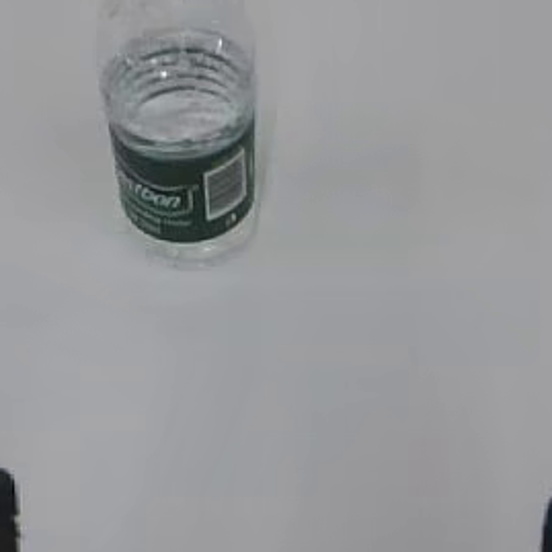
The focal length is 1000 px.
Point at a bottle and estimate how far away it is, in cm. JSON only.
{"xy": [175, 25], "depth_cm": 34.3}
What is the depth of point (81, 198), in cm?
46.1
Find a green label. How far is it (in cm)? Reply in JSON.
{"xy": [183, 200], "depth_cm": 39.4}
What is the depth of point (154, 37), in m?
0.345
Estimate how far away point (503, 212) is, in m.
0.460
